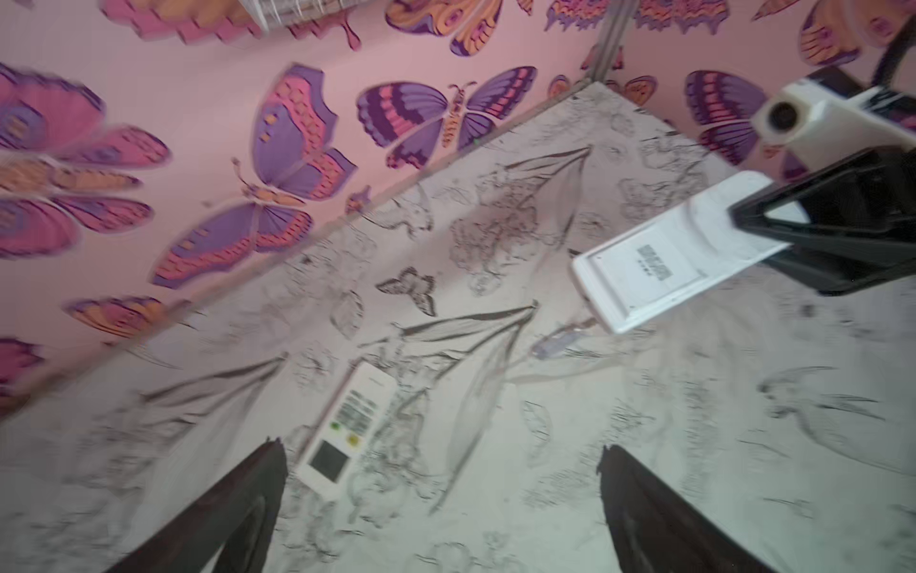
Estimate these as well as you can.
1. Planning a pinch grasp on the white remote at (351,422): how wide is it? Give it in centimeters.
About 5.9 centimeters.
